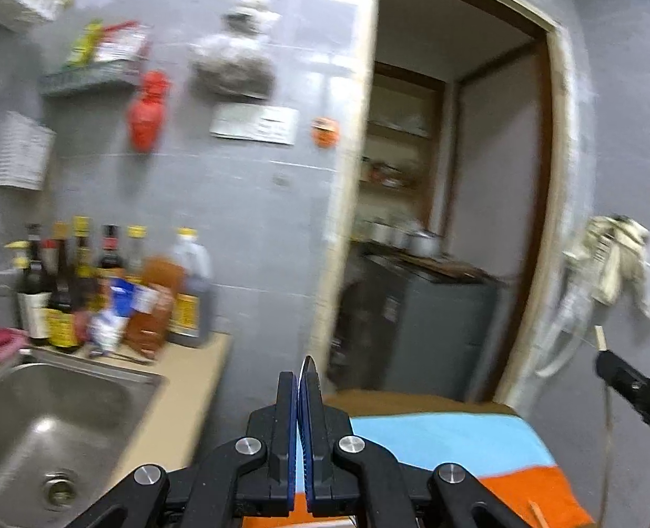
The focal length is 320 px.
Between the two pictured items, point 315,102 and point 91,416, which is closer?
point 91,416

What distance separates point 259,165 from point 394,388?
104.8cm

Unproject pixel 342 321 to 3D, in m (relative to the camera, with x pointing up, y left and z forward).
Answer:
(-0.328, -0.103, 1.834)

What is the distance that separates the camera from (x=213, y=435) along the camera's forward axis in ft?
2.631

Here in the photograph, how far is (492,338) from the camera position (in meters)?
1.307

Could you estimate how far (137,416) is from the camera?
15.55 inches

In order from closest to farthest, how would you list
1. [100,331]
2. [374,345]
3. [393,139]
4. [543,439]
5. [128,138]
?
[100,331], [128,138], [543,439], [374,345], [393,139]

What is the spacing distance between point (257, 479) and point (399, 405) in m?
0.542

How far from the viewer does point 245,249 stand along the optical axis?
72.5cm

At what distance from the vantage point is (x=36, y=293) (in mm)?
461

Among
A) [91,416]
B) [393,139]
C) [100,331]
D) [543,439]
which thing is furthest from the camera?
[393,139]

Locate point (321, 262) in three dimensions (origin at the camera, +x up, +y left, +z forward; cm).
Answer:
(0.3, 0.8, 75.9)

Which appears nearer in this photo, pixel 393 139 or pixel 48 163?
pixel 48 163

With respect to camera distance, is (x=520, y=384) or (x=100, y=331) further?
(x=520, y=384)

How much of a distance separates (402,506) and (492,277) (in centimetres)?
151.2

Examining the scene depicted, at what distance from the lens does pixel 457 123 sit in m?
1.845

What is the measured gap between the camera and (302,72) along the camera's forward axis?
0.658 m

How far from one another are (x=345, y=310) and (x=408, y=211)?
863mm

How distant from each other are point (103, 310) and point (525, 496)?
0.896 meters

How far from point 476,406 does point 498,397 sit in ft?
1.830

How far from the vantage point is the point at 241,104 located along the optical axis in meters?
0.648

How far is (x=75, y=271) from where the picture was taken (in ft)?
1.863

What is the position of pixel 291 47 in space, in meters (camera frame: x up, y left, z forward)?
(0.519, 0.067, 0.640)
